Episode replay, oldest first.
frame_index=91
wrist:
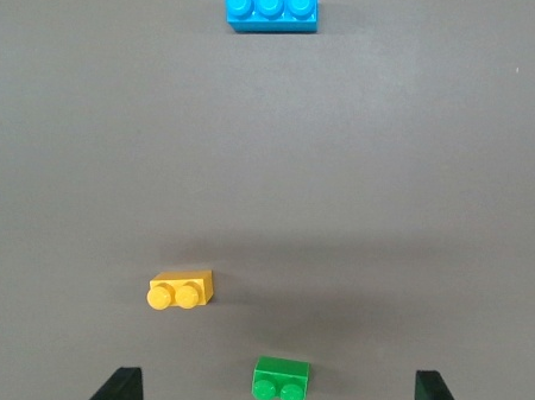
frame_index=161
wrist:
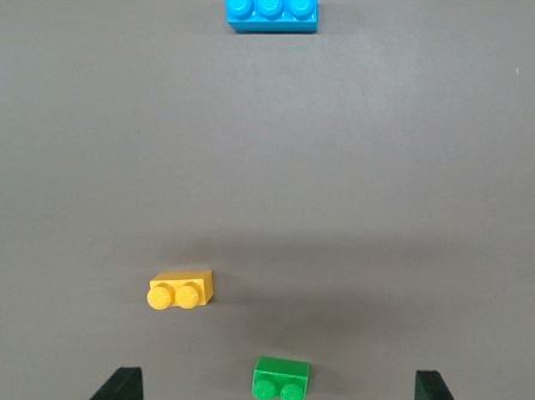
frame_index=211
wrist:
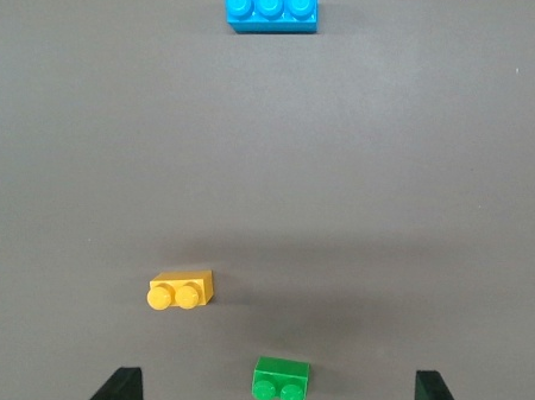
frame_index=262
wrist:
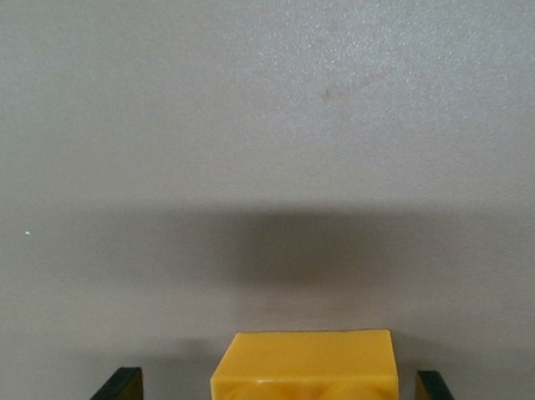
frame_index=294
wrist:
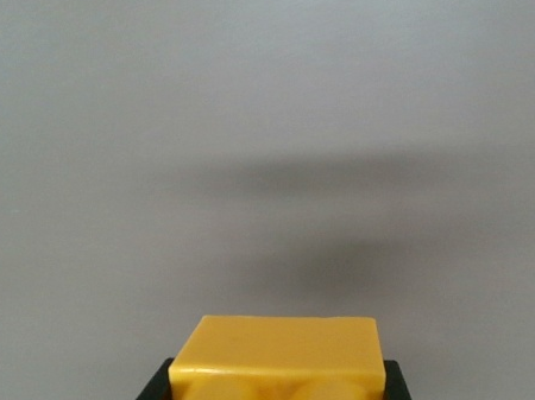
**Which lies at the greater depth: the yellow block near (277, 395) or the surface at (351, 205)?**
the surface at (351, 205)

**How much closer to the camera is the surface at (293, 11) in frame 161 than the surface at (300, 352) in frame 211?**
94 millimetres

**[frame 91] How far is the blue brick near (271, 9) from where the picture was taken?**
approximately 467 millimetres

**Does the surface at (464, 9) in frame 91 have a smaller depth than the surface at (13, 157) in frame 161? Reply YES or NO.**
YES

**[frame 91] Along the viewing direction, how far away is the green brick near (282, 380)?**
approximately 525 millimetres

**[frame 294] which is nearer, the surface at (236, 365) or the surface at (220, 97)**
the surface at (236, 365)

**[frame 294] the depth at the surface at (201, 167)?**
approximately 379 millimetres

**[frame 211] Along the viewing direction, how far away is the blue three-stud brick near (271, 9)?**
approximately 466 millimetres

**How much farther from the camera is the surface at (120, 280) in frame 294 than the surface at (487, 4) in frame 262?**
261 millimetres

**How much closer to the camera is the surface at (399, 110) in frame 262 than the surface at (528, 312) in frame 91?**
353 millimetres

